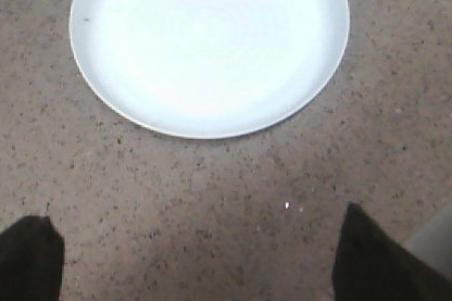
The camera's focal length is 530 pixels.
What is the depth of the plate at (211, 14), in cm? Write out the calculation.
Real size ≈ 18.1 cm
Opposite edges: (70, 23), (348, 23)
Size in the image = 348 - 70 = 278 px
Distance = focal length · real size / size in the image = 530 · 18.1 / 278 = 34.5 cm
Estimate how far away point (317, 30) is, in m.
0.356
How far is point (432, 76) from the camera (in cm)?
34.7
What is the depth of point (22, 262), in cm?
9.6
